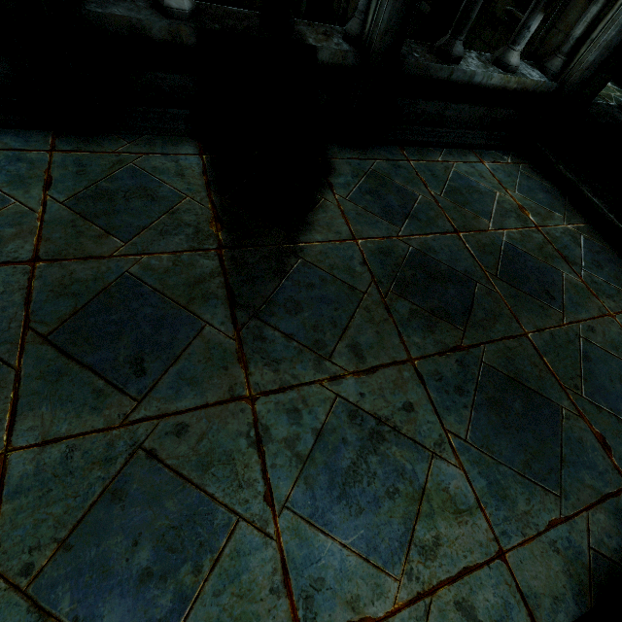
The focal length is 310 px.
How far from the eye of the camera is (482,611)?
6.00 feet

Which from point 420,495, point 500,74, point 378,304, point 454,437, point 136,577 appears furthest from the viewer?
point 500,74

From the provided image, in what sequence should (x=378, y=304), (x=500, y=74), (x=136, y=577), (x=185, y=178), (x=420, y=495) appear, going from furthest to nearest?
(x=500, y=74) > (x=185, y=178) > (x=378, y=304) > (x=420, y=495) > (x=136, y=577)

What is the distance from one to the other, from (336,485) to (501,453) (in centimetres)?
134

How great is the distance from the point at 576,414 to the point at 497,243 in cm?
202

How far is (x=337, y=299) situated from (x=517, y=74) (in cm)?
432

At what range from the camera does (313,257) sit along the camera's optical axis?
2994 millimetres

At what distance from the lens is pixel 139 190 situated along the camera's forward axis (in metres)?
2.95

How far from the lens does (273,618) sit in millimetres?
1618

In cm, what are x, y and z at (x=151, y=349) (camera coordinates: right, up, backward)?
(-113, -27, -220)

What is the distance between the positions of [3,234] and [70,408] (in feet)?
5.18

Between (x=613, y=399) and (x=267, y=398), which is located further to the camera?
(x=613, y=399)

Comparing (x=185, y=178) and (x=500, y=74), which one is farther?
(x=500, y=74)

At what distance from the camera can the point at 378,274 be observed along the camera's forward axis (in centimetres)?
306

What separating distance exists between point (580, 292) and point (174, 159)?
4.79m

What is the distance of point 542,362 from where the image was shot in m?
2.94

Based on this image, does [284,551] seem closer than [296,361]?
Yes

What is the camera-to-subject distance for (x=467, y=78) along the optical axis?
3.95 meters

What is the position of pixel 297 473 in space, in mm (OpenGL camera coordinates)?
(-84, -1044, -1994)

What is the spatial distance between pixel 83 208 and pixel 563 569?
14.8 ft

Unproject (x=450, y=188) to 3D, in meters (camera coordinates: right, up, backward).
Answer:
(1.87, 1.65, -4.18)

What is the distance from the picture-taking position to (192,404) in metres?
2.07

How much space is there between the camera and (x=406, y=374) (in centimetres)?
254
